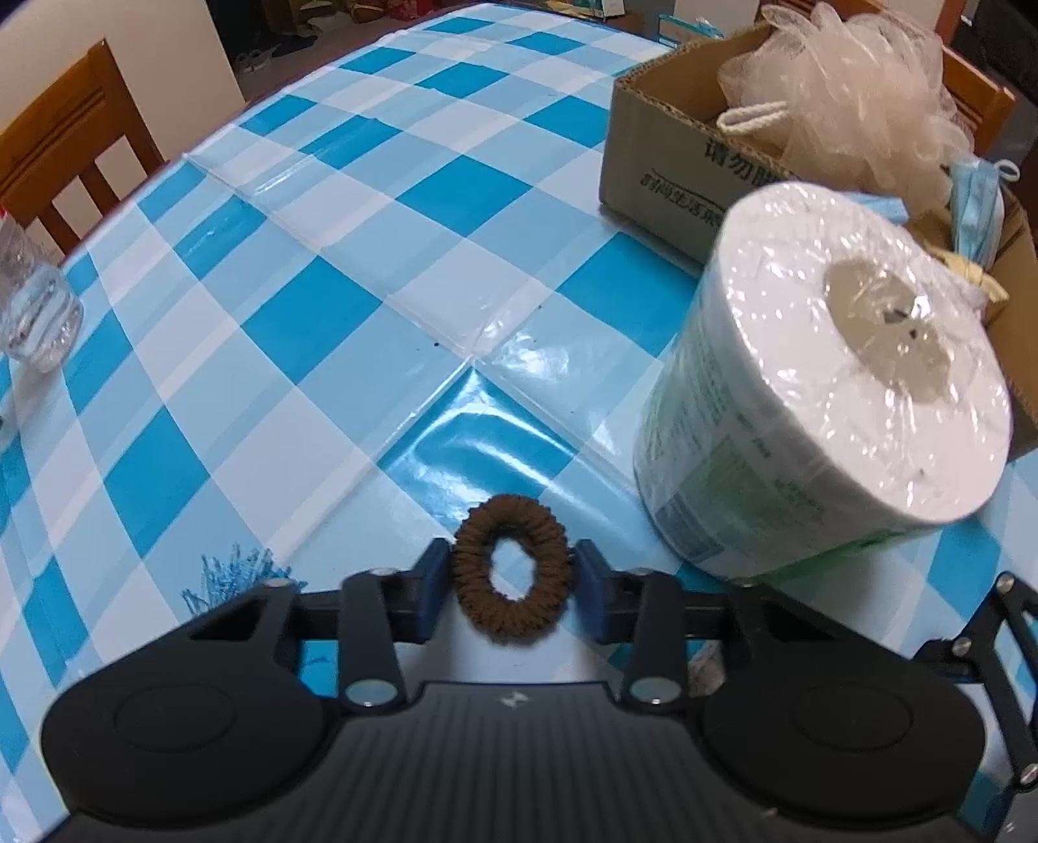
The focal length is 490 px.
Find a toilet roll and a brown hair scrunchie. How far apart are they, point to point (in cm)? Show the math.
Toilet roll: at (830, 402), depth ≈ 8.1 cm
Brown hair scrunchie: at (513, 516), depth ≈ 16.3 cm
Gap in the image plane ≈ 7.2 cm
Depth gap = 16.3 - 8.1 = 8.2 cm
Distance = sqrt(gap in the image plane^2 + depth gap^2) = sqrt(7.2^2 + 8.2^2) = 10.9 cm
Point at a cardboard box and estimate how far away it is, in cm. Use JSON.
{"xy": [672, 174], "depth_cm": 18.3}
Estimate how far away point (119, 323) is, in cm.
22.1
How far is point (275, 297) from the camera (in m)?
0.219
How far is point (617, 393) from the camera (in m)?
0.194
